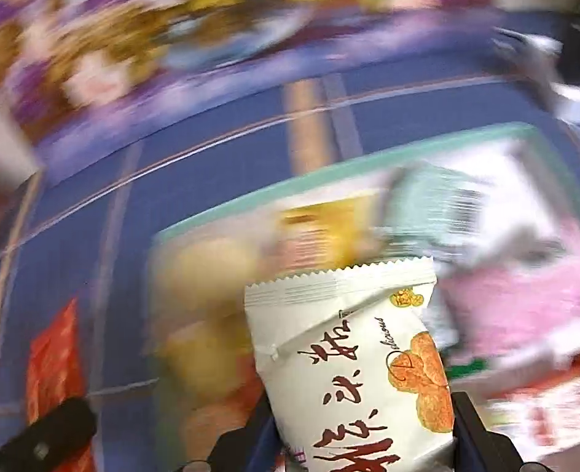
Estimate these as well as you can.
So how far away from us is the tray at 507,133 in this picture? No need to be exact. 0.24 m
If you measured from the camera, would the red packet at 56,370 or the surface at 130,308 be closer? The red packet at 56,370
Estimate depth: the white packet at 354,389. No need to be exact. 0.09 m
the depth at the surface at 94,240? No need to be exact. 0.35 m
What's the camera depth reading for the surface at 537,114? No need to be exact. 0.27 m
What distance is the surface at 117,201 from the camera at? No need to be exact. 0.37 m
